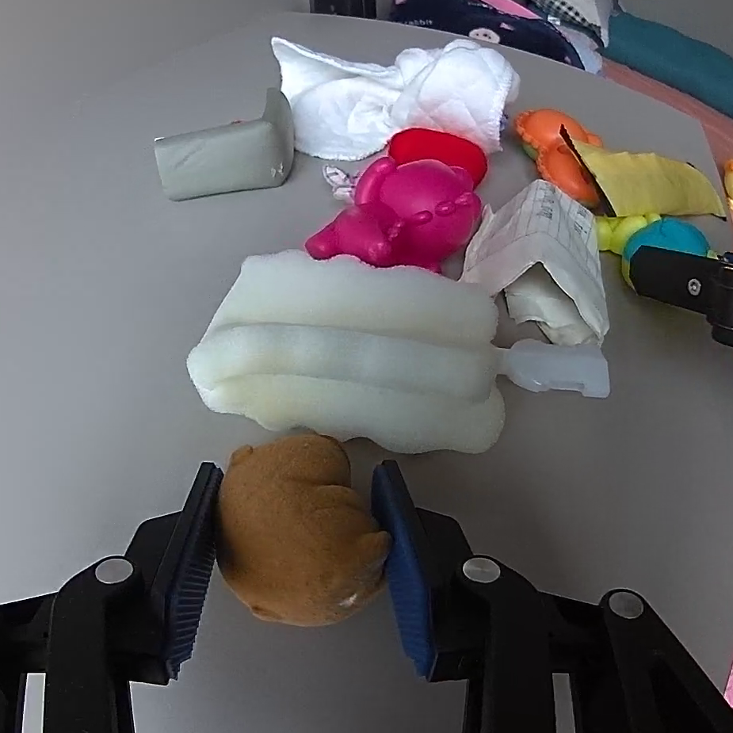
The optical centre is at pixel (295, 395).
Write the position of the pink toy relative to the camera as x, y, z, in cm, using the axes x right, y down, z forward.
(3.7, -5.1, 15.2)
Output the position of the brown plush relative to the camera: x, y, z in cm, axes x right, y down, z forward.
(0.0, 3.3, 9.0)
